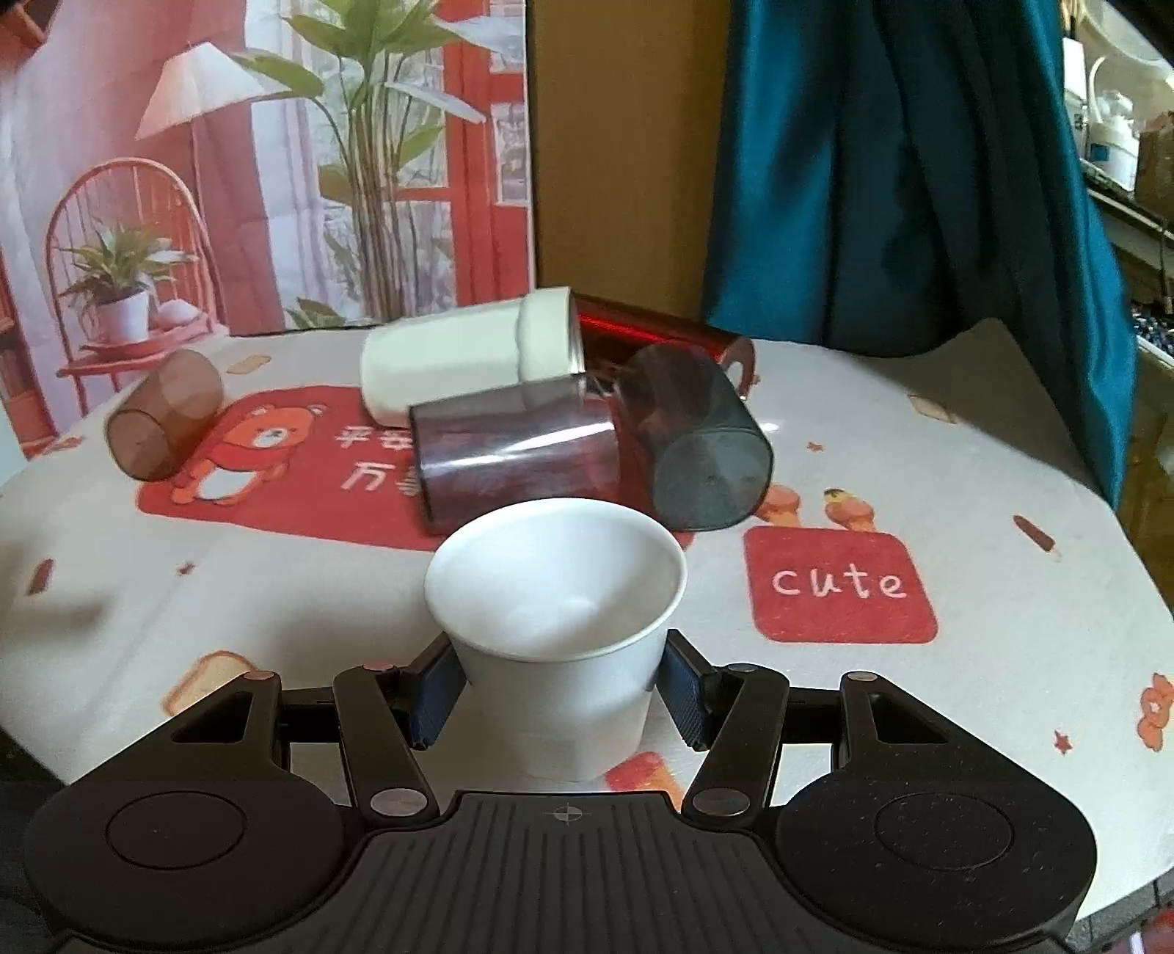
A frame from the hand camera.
[request] Would you say the white paper cup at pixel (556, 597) is narrower than 2.2 cm? Yes or no?
[reply] No
[request] in the picture, is the blue cloth at pixel (899, 194) down or up relative to the white paper cup?
[reply] Up
[request] If the robot picked up the white paper cup, would it need to carry it left or right to reach the blue cloth at pixel (899, 194)?
[reply] Right
[request] The white paper cup is fixed. To meet it, should the blue cloth at pixel (899, 194) go farther from the camera or closer to the camera? Reply with one of those two words.
[reply] Closer
